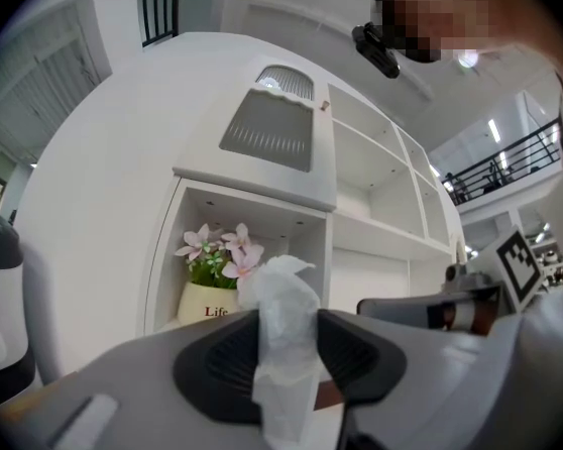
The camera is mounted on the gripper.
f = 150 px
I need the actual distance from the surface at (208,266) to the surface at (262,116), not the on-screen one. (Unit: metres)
0.334 m.

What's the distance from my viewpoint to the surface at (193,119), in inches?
20.5 in.

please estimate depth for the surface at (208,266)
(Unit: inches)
9.1 in.

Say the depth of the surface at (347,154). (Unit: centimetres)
51.9 cm.

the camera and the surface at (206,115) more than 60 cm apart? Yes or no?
No.

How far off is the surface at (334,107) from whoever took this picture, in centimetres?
60.4 cm.

